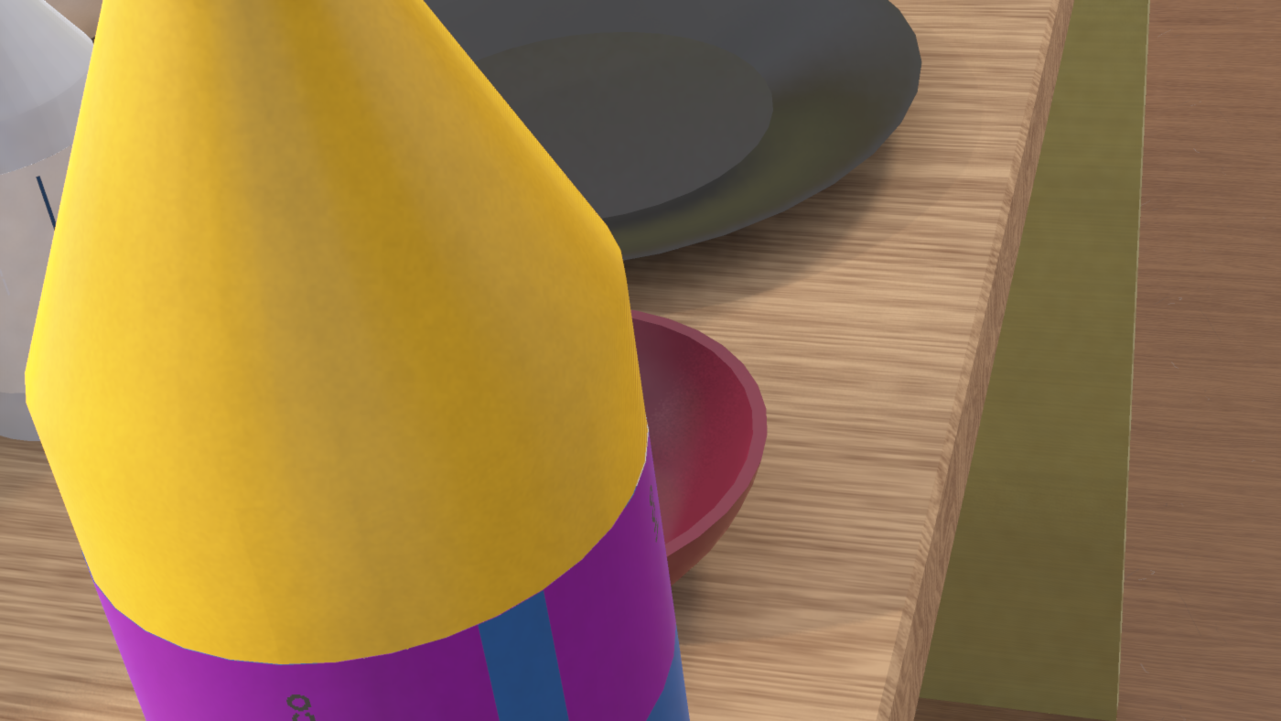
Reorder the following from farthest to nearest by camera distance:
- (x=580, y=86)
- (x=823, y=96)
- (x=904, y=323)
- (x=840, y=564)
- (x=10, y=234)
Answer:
(x=580, y=86)
(x=823, y=96)
(x=904, y=323)
(x=10, y=234)
(x=840, y=564)

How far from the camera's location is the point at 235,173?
186mm

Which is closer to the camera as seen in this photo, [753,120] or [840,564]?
[840,564]

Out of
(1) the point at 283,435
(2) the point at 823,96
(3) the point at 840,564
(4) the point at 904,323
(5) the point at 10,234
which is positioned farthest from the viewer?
(2) the point at 823,96

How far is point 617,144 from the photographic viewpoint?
0.56 m

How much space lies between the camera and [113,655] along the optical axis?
0.41 m

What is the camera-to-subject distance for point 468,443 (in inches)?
7.66

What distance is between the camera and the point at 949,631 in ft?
4.25

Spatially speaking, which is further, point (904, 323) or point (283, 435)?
point (904, 323)

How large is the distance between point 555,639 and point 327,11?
0.07m

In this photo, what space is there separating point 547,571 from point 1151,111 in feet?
6.09

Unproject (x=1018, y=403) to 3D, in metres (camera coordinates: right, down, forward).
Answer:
(0.232, 0.027, 1.166)

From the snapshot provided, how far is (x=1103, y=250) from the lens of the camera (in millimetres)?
1085

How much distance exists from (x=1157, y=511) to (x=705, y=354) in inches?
44.15

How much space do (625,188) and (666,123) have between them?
1.44 inches

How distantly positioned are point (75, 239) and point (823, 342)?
0.956 ft

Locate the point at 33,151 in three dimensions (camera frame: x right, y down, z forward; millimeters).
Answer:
(-138, -48, 433)

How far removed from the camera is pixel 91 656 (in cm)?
40.8

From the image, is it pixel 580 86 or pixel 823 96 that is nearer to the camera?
pixel 823 96

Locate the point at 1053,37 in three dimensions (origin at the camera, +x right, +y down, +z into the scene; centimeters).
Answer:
(13.0, -10.2, 60.1)

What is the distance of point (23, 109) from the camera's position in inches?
16.83

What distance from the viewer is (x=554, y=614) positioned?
213 millimetres

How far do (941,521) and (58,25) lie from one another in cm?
23.2
